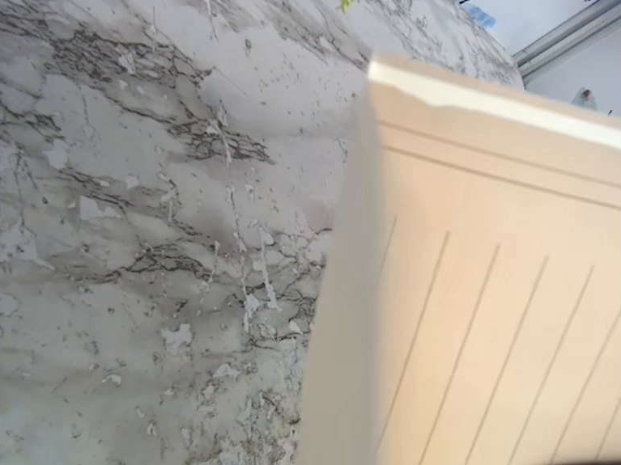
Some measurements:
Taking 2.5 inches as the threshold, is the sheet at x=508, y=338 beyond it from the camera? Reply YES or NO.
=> YES
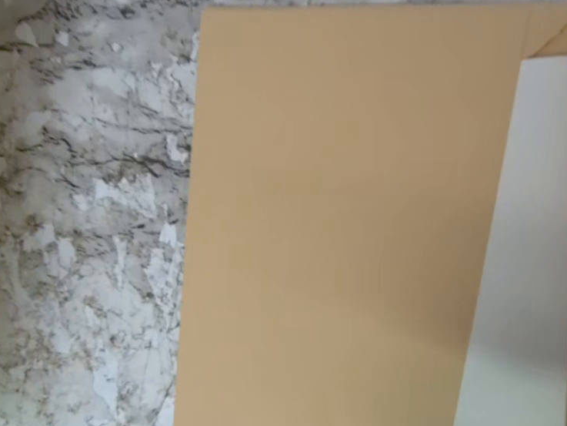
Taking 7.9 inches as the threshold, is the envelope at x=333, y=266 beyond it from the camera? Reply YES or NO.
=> NO
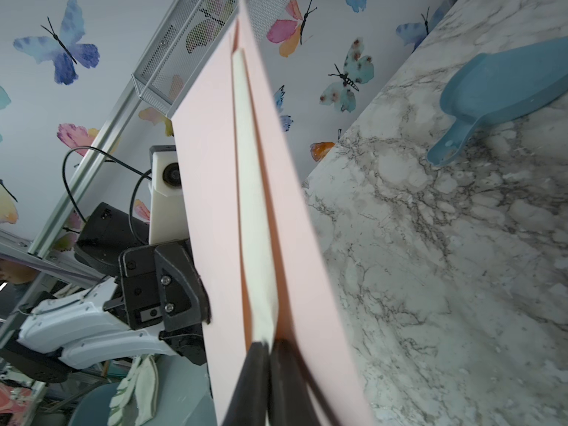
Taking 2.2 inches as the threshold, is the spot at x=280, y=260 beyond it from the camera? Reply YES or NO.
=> YES
